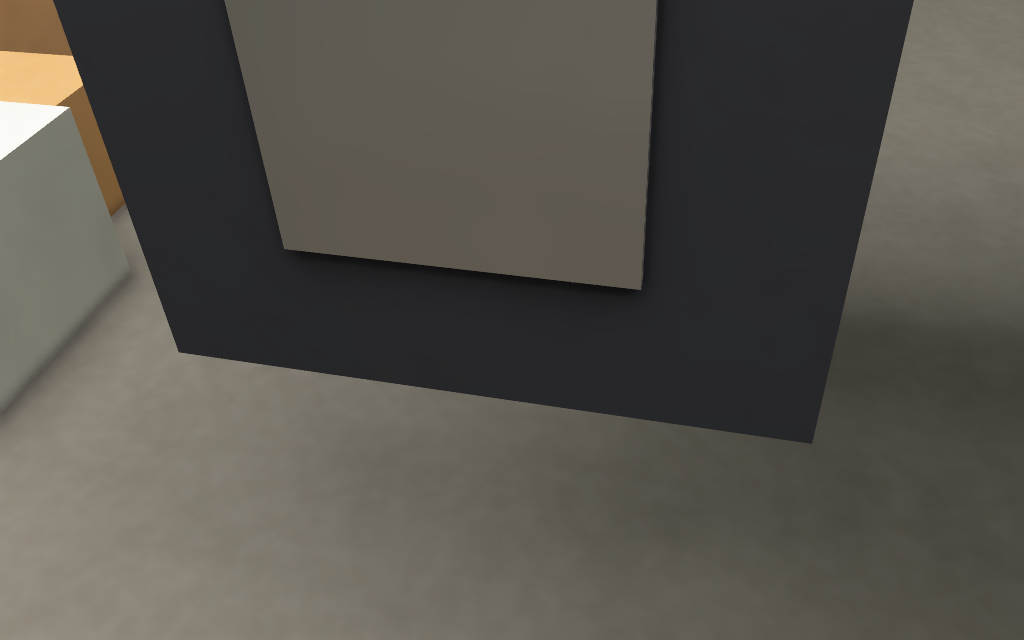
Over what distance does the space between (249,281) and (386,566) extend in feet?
2.979

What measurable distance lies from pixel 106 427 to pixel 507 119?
1.544 metres

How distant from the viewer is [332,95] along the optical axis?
2.237ft

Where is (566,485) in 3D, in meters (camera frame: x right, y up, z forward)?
(0.101, -0.307, 1.742)

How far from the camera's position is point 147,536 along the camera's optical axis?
1693mm

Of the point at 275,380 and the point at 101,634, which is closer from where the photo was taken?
the point at 101,634

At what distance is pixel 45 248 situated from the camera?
202.8 centimetres

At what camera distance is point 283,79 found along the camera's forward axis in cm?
68.4

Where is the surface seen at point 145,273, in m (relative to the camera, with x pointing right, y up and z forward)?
(-0.909, 0.115, 2.329)

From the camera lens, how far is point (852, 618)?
1.503 m

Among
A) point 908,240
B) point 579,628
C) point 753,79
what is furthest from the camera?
point 908,240

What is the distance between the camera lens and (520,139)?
2.187 feet

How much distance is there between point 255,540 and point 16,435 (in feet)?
2.024

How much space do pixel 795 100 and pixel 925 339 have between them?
157.9 centimetres

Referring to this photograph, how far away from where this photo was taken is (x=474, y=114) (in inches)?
26.10

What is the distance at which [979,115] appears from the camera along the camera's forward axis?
276.5cm

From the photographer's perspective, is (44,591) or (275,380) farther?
(275,380)

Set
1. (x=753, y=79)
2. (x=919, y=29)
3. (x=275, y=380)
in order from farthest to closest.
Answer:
(x=919, y=29) > (x=275, y=380) > (x=753, y=79)

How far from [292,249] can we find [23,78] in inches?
80.07

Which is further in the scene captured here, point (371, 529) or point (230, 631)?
point (371, 529)

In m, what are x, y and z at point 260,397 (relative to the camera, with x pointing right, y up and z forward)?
(-0.526, -0.162, 1.963)

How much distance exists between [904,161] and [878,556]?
137.6 centimetres

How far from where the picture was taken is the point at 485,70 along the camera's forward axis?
63.9 centimetres
